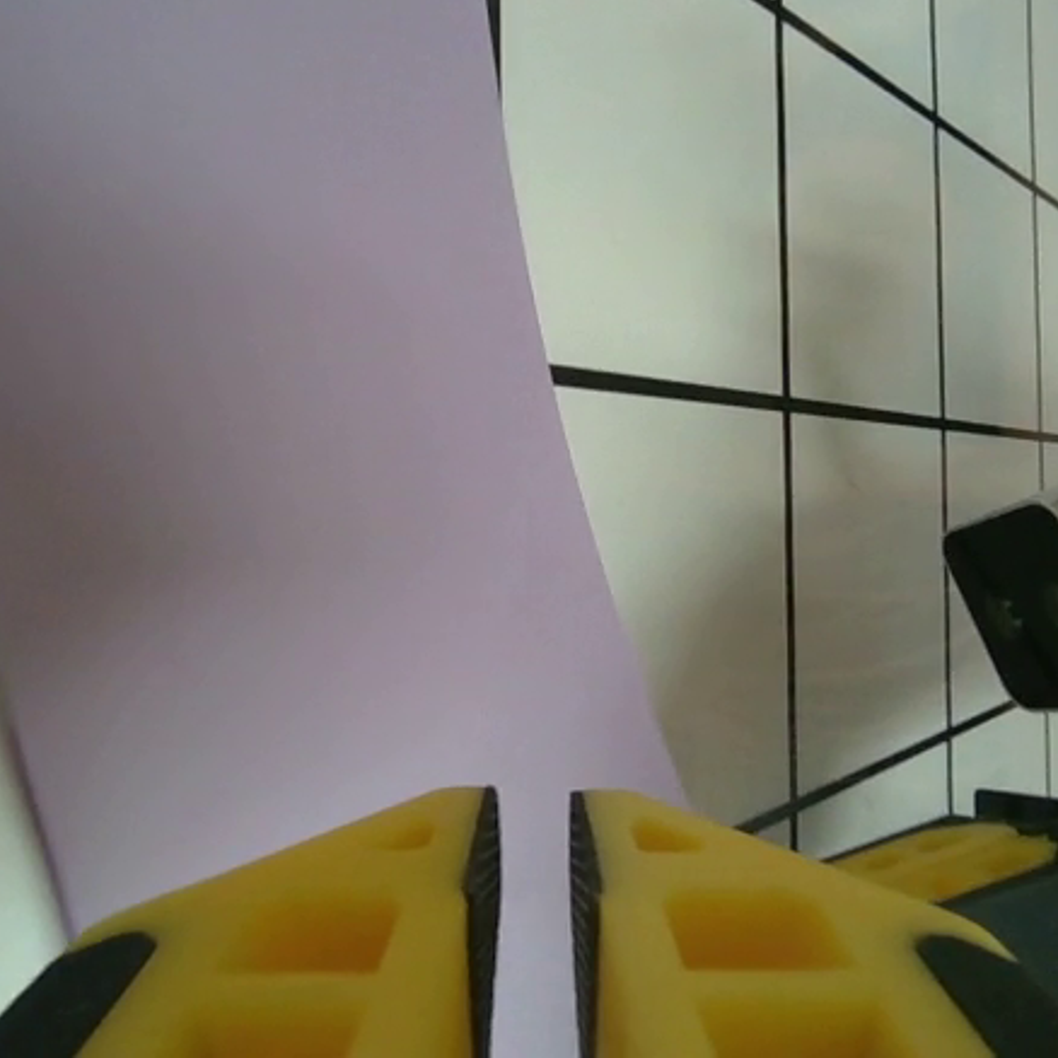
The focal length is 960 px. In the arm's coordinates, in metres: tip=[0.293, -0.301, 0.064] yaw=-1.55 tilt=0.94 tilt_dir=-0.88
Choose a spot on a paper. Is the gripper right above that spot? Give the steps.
Paper: pixel (179, 146)
Where the gripper would land: (241, 748)
Gap right in the picture: about -0.011 m
Gap up in the picture: about 0.081 m
Picture right, in the arm's axes = (cos(yaw), sin(yaw)) = (cos(-1.55), sin(-1.55)) = (0.021, -1.000)
Picture up, in the arm's axes = (-sin(yaw), cos(yaw)) = (1.000, 0.021)
Move = gap right * picture right + gap up * picture up = -0.011 * (0.021, -1.000) + 0.081 * (1.000, 0.021) = (0.081, 0.013) m
Goal = tip + move = (0.293, -0.301) + (0.081, 0.013) = (0.374, -0.288) m
Length of the move = sqrt(0.081^2 + 0.013^2) = 0.082 m
Lined up (within 0.02 m)? 0.082 >= 0.02, so no
